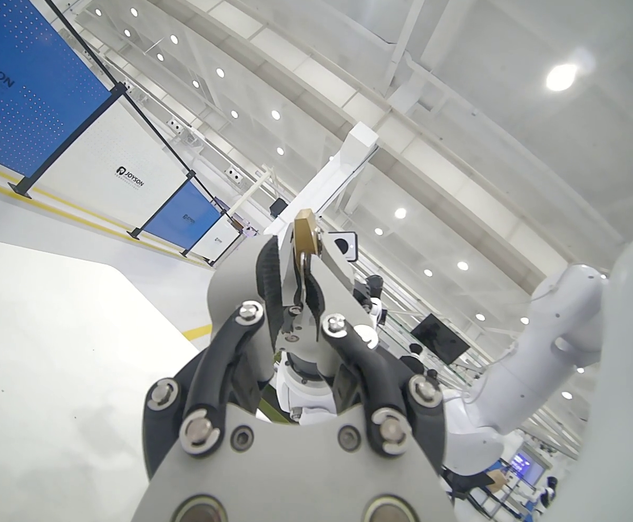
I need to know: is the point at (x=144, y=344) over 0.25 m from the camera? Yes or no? yes
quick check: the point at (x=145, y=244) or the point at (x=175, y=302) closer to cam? point at (x=175, y=302)
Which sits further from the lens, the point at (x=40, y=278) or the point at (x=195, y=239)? point at (x=195, y=239)
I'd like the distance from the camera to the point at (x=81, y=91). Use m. 1.56
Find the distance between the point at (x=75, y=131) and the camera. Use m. 1.71
